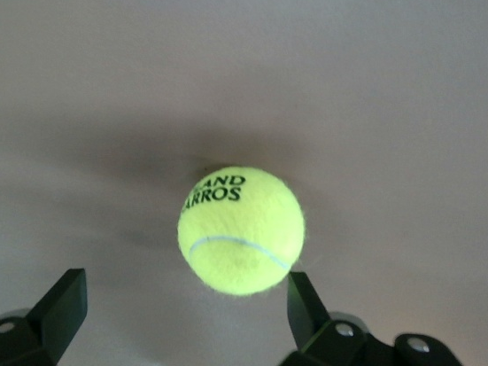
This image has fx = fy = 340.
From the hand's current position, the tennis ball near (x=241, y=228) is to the right.
